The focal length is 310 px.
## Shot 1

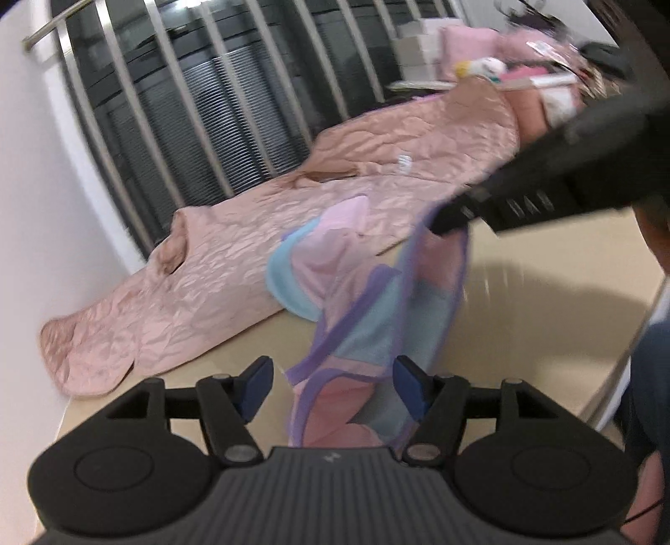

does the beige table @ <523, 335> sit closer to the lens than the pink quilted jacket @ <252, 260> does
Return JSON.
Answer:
{"answer": true}
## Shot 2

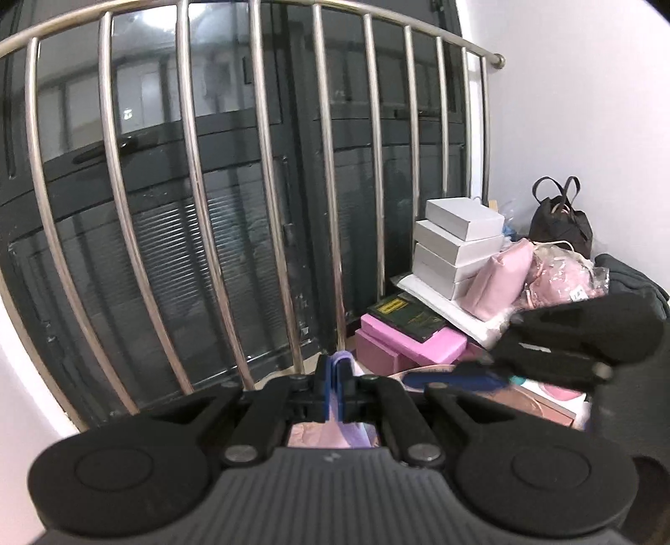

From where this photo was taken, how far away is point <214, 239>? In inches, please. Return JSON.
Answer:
{"answer_in": 20.1}
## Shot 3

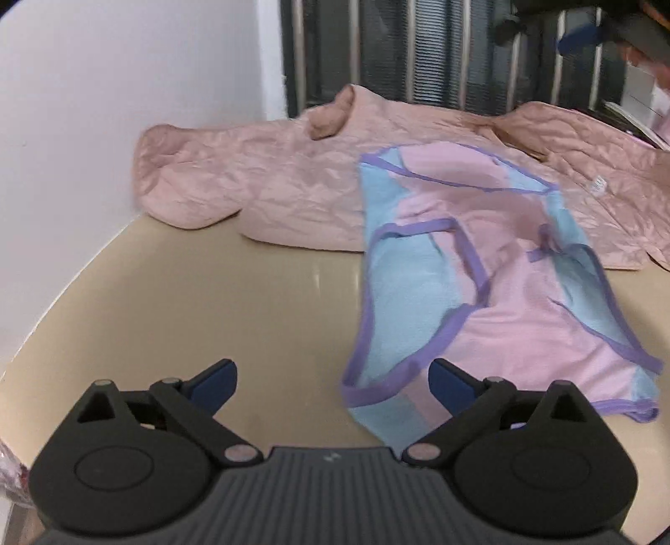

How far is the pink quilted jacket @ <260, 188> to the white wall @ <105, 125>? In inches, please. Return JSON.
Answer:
{"answer_in": 9.2}
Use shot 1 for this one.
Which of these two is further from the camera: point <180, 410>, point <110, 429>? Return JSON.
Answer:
{"answer": "point <180, 410>"}
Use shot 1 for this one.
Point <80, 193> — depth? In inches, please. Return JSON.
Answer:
{"answer_in": 25.6}
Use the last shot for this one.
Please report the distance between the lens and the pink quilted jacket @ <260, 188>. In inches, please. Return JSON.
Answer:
{"answer_in": 13.8}
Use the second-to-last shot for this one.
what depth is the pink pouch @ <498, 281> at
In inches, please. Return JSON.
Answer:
{"answer_in": 24.1}
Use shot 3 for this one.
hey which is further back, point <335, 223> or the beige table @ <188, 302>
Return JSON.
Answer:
{"answer": "point <335, 223>"}
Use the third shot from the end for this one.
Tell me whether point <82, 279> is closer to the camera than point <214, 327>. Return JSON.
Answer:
{"answer": false}
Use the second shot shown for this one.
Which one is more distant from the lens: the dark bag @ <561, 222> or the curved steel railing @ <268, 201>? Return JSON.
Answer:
{"answer": "dark bag"}
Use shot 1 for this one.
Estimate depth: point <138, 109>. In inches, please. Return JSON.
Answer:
{"answer_in": 23.7}
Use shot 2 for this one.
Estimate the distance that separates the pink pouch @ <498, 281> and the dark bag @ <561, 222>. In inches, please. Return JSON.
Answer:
{"answer_in": 13.5}
